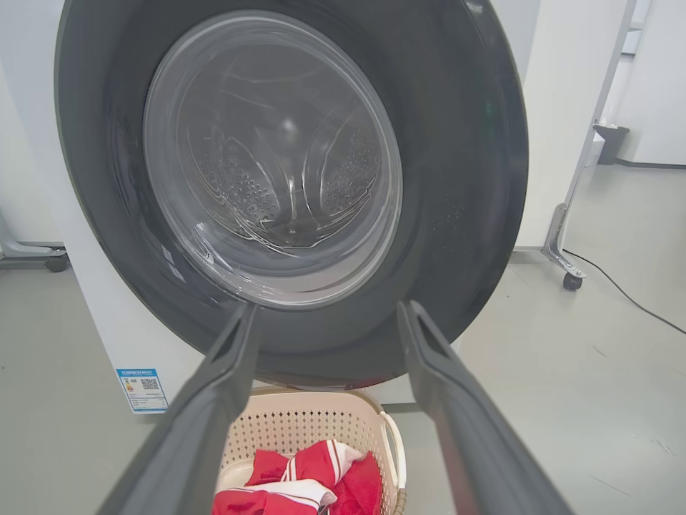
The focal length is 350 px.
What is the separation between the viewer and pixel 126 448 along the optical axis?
0.511 meters

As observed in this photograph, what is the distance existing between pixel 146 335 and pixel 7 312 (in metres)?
0.498

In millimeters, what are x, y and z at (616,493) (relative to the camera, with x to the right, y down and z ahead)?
(490, 422, 604)

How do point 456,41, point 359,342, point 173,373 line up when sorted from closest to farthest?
point 456,41 < point 359,342 < point 173,373

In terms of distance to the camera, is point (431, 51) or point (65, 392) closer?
point (431, 51)

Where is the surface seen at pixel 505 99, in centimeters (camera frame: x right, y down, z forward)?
(10.6, -10.3, 23.6)

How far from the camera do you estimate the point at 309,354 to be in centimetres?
37.0

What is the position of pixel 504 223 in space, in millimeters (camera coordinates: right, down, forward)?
(119, -25, 263)

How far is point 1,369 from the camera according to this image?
58.0cm

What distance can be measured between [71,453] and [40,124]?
46.8cm

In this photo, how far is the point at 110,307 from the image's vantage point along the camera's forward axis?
0.472 meters

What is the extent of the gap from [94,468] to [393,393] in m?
0.483

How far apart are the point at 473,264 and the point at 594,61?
946 mm

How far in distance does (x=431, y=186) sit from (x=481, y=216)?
0.045 metres

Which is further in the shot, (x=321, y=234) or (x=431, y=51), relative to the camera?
(x=321, y=234)

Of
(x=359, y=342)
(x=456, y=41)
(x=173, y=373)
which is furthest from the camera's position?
(x=173, y=373)

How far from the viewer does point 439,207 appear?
0.286 metres

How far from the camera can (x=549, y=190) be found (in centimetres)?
106.8

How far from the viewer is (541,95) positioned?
3.112ft

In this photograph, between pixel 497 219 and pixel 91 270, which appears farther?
pixel 91 270

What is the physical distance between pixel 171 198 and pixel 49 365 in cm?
48.9

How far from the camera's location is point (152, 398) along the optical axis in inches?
22.12

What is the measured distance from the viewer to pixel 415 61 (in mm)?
252
